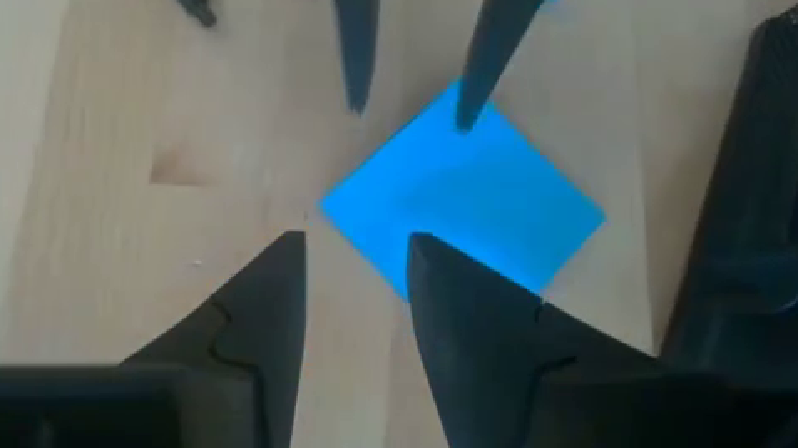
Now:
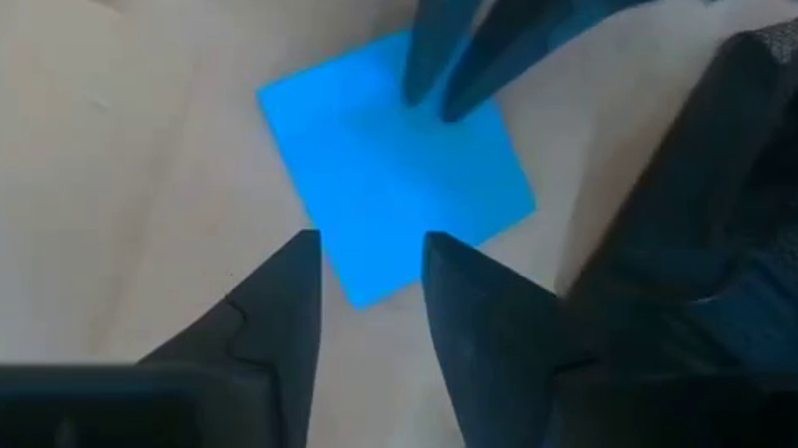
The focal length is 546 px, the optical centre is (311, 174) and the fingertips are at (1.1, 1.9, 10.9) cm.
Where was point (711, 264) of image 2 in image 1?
[793, 264]
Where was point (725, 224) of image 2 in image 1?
[797, 219]
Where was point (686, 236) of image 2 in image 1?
[765, 239]
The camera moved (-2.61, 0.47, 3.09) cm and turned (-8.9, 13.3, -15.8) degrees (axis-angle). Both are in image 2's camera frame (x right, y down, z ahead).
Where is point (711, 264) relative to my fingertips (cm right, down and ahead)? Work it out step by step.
Same point in image 1: (793, 264)
Lens distortion: small
Without the rotation = (793, 264) rotated by (8.9, -13.3, 15.8) degrees = (572, 263)
Disparity in x = 572 - 711 = -139 px
Pixels from centre = 572 - 311 = 261 px
Depth = (focal length * move right - pixels from centre * move ahead) / disparity = (546 * (-2.61) - 261 * 3.09) / (-139) = (-1425.06 - 806.49) / (-139) = -2231.55 / (-139) = 16.1 cm
Right of the camera ~ 12.0 cm
Down from the camera ~ 2.7 cm
Offset = (right, down, depth) - fingertips = (12.0, 2.7, 16.1) - (1.1, 1.9, 10.9) = (10.9, 0.8, 5.2) cm
If I closed now, would that point be between the fingertips? no
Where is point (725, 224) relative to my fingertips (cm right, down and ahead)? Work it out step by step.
Same point in image 1: (797, 219)
Lens distortion: small
Without the rotation = (797, 219) rotated by (8.9, -13.3, 15.8) degrees = (588, 228)
Disparity in x = 588 - 725 = -137 px
Pixels from centre = 588 - 311 = 277 px
Depth = (focal length * move right - pixels from centre * move ahead) / disparity = (546 * (-2.61) - 277 * 3.09) / (-137) = (-1425.06 - 855.93) / (-137) = -2280.99 / (-137) = 16.6 cm
Right of the camera ~ 12.7 cm
Down from the camera ~ 1.6 cm
Offset = (right, down, depth) - fingertips = (12.7, 1.6, 16.6) - (1.1, 1.9, 10.9) = (11.6, -0.3, 5.7) cm
If I closed now, would that point be between the fingertips? no
